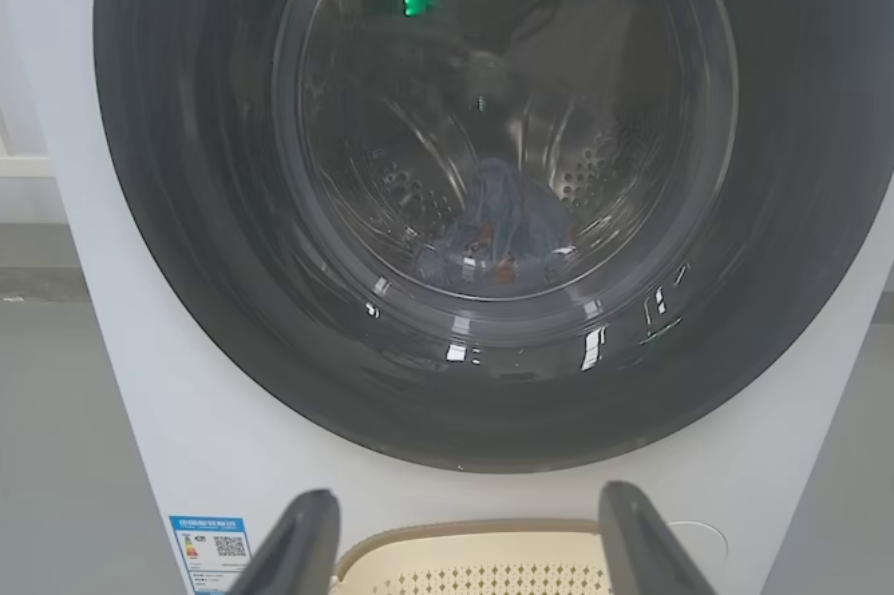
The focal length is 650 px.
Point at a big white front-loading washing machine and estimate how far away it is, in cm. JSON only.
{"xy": [610, 313], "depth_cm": 48.0}
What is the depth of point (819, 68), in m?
0.36
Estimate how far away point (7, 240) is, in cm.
104.8
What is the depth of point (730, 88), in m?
0.39
